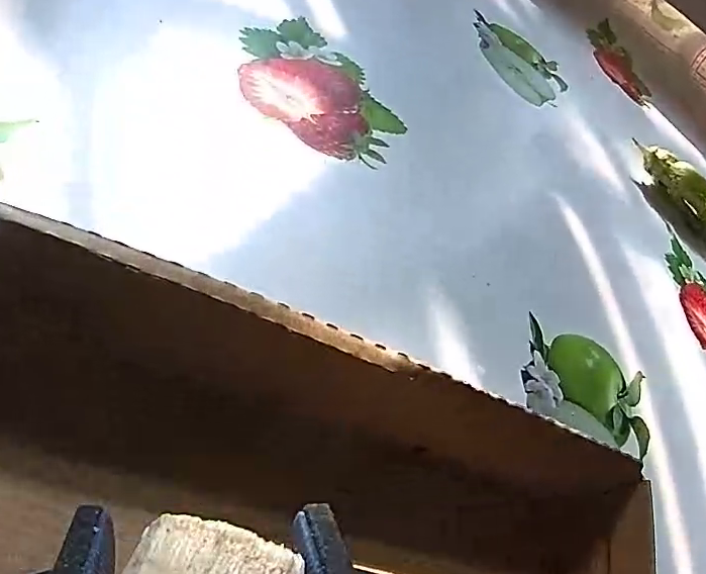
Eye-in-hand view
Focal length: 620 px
The 3D distance between the spot at <684, 128> and the spot at <172, 265> comes to 55.9 cm.
distance from the spot at <294, 563> to the spot at <427, 68> is roughly 26.5 cm
As the crow flies, the spot at <452, 29> to the spot at <438, 211> is 17.0 cm.
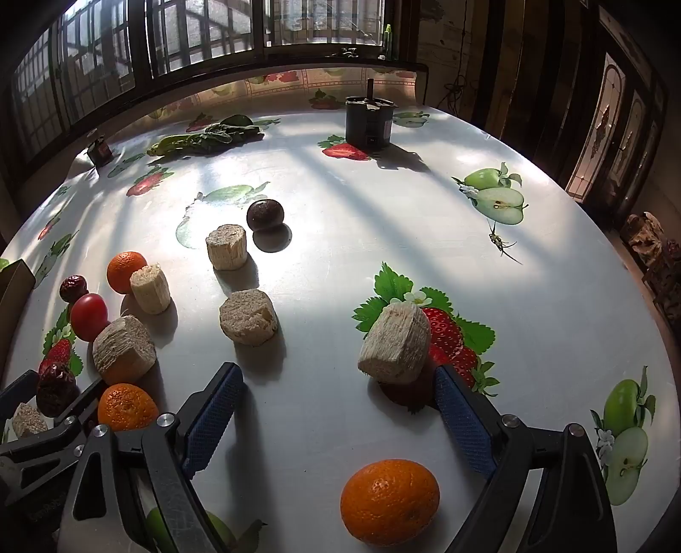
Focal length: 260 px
The 3D distance between the spot at <363, 167> and the spot at <230, 252> comes to 16.9 cm.
distance from the spot at <550, 329> to the spot at <307, 392> is roughly 15.7 cm
As the crow flies, the spot at <172, 129> to the spot at <231, 129> is 28.1 cm.
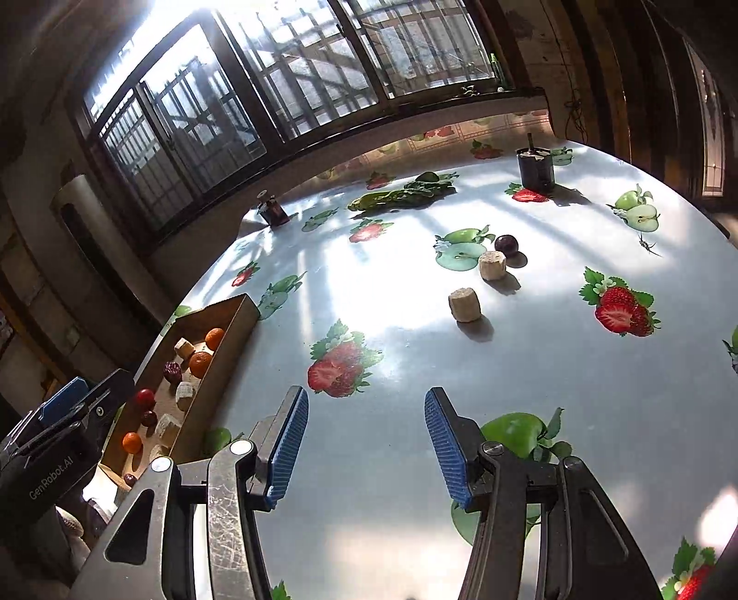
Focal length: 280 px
The 3D distance between the spot at <469, 87> and the spot at <525, 313> comes to 132.1 cm.
distance from the spot at <366, 550> to the spot at <225, 159> is roughly 185.4 cm
As the crow flies, the spot at <510, 370> to the spot at <324, 150> is 130.5 cm.
